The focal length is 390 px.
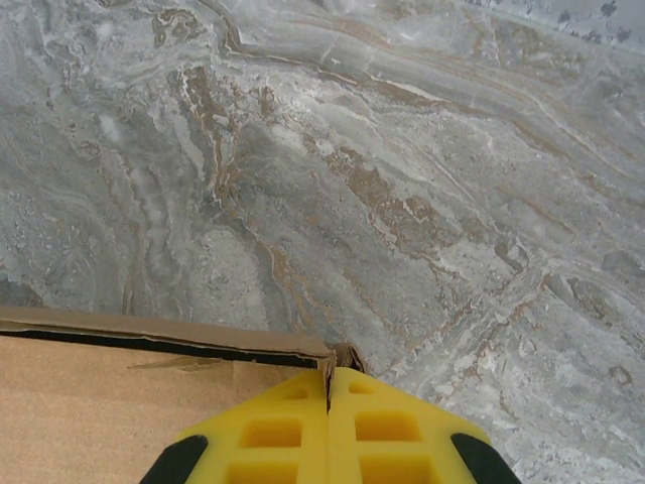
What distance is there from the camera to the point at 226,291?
290mm

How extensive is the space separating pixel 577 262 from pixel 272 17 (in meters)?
0.34

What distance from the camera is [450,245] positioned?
295 mm

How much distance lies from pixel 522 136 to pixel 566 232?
0.09 meters

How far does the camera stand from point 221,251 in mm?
300

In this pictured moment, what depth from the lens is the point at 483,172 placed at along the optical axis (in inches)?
12.28

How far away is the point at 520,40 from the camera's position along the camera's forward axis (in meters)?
0.35

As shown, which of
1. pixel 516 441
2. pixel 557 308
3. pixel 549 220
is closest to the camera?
pixel 516 441

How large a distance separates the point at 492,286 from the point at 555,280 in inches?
1.83

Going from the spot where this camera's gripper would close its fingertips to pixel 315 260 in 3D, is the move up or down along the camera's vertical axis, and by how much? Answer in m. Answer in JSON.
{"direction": "up", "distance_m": 0.022}

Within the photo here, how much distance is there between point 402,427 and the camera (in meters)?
0.07

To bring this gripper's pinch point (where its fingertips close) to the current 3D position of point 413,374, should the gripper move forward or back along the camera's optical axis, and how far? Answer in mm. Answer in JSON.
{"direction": "forward", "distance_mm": 175}

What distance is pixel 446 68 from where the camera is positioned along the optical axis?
13.56 inches

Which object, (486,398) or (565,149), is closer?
(486,398)

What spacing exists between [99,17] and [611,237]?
491mm

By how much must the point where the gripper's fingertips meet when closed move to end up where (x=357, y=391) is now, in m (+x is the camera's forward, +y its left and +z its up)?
(-0.013, -0.006, 0.005)

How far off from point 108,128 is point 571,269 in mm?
390

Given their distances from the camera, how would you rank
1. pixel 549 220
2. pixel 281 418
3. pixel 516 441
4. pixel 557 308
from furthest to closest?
pixel 549 220 → pixel 557 308 → pixel 516 441 → pixel 281 418

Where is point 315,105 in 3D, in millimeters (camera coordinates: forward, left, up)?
(337, 7, 118)

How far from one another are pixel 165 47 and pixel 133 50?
3.0cm

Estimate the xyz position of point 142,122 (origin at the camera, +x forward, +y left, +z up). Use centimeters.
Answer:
(33.9, 15.7, 10.4)

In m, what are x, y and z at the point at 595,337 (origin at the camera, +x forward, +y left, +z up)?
(0.270, -0.188, -0.066)

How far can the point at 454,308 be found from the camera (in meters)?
0.28

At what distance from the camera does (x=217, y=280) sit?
0.29 meters

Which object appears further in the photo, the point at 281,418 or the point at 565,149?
the point at 565,149

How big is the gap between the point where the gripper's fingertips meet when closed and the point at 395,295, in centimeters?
19.8

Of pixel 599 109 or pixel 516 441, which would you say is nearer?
pixel 516 441
